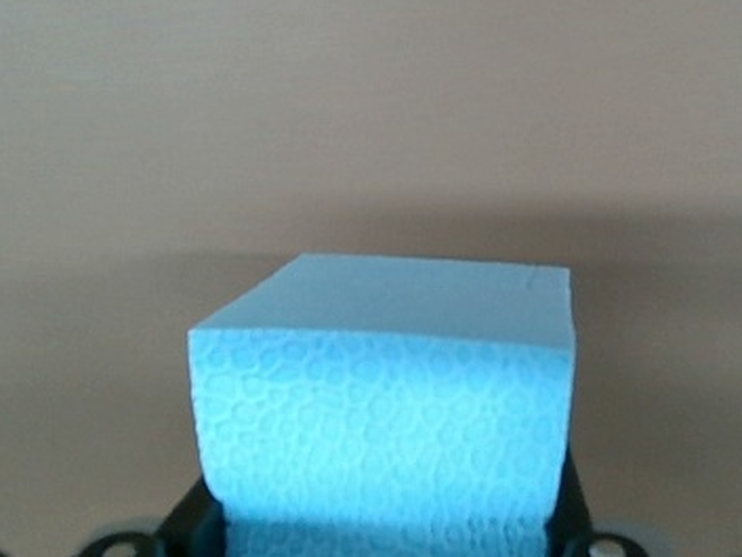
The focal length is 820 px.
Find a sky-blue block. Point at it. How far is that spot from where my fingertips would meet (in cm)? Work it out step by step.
Where the fingertips would meet: pixel (401, 478), depth ~ 16.4 cm
Sky-blue block: pixel (381, 400), depth ~ 12.5 cm
Forward = object depth - fingertip depth = 12.5 - 16.4 = -3.9 cm
Right of the fingertips ~ -0.1 cm
Down from the fingertips ~ -2.6 cm
Total distance = sqrt(forward**2 + right**2 + down**2) = sqrt((-3.9)**2 + (-0.1)**2 + (-2.6)**2) = 4.7 cm
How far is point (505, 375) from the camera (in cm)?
12.3
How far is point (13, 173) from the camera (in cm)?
22.6
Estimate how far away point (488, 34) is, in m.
0.231
